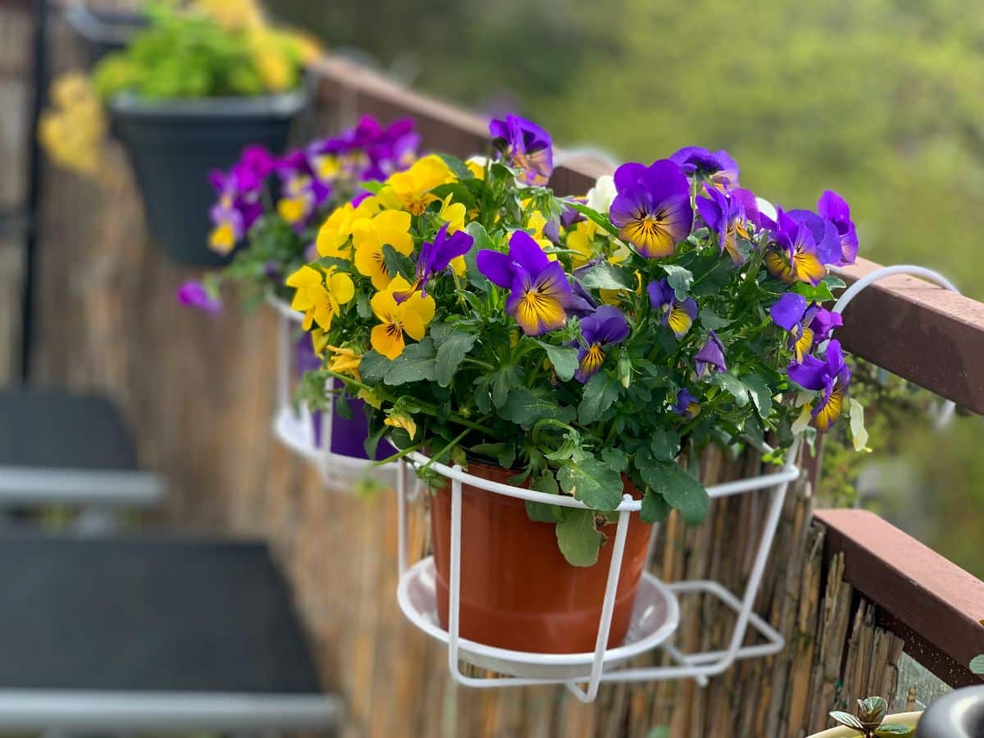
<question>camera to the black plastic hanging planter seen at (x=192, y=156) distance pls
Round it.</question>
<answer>7 ft</answer>
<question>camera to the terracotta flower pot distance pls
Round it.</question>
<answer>4 ft</answer>
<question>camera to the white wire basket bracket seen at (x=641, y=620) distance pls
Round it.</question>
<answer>4 ft</answer>
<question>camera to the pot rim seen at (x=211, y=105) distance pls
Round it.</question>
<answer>7 ft</answer>
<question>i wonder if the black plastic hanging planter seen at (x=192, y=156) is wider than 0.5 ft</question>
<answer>Yes</answer>
